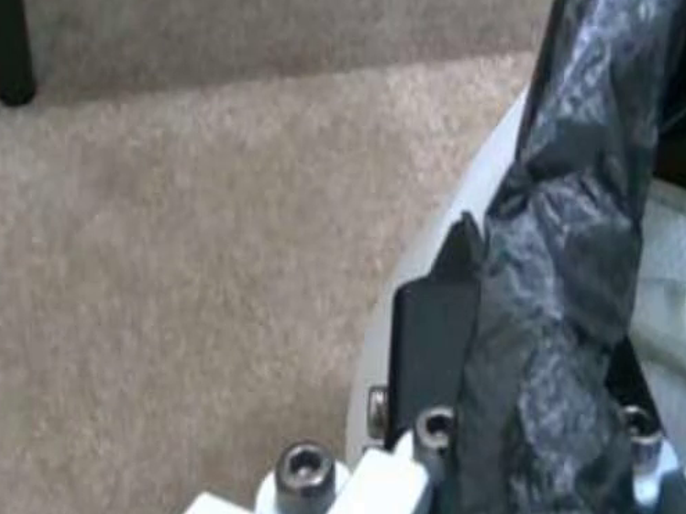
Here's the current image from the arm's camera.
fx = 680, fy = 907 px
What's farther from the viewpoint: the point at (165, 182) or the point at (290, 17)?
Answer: point at (290, 17)
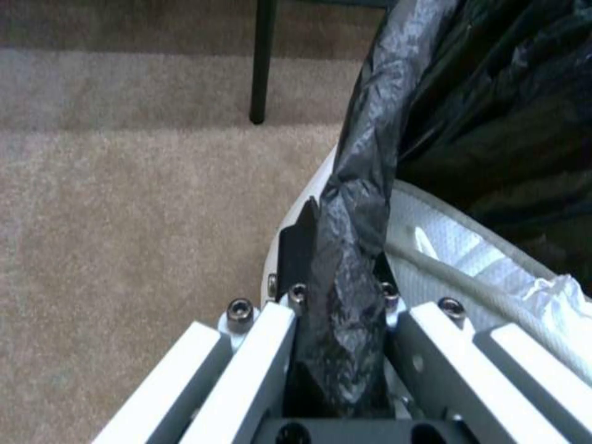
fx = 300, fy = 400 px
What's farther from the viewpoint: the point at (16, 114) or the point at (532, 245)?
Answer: point at (16, 114)
